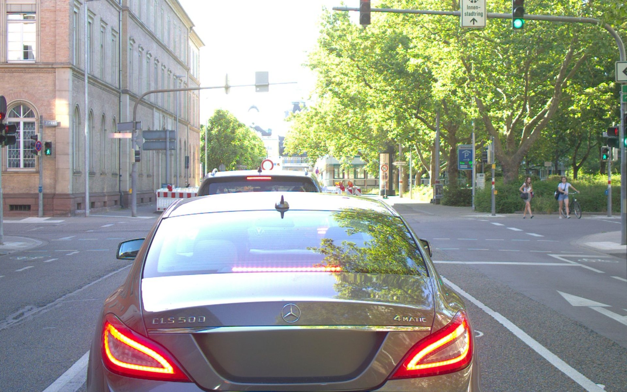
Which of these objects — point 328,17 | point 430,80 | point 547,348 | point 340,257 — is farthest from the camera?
point 328,17

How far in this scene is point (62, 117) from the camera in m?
44.3

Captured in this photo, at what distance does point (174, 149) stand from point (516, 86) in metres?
27.8

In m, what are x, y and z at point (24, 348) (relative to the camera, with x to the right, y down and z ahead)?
(-2.66, 1.44, 10.41)

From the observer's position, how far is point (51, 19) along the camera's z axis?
145ft

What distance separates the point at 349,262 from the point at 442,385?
94 cm

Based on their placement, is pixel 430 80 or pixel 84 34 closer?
pixel 84 34

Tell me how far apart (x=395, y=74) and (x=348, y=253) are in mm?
61887

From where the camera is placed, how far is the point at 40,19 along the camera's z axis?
146 feet

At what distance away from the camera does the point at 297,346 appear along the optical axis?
457cm

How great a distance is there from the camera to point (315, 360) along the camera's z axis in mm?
4569

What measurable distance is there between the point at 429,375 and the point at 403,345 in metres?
0.17

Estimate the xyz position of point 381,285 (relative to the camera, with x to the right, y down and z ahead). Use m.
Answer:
(0.30, 0.39, 4.76)

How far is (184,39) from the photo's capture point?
77.0m

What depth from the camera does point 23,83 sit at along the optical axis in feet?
145

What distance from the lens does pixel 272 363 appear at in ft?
15.1

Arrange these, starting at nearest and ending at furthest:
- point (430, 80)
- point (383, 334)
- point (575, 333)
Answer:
1. point (383, 334)
2. point (575, 333)
3. point (430, 80)

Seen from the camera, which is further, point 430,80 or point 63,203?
point 430,80

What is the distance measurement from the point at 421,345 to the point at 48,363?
5.65 m

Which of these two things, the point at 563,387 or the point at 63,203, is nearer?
the point at 563,387

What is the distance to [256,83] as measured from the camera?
47.9 meters

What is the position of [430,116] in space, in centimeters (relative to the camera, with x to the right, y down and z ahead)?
(741, -467, 6955)

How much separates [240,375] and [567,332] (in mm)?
7377
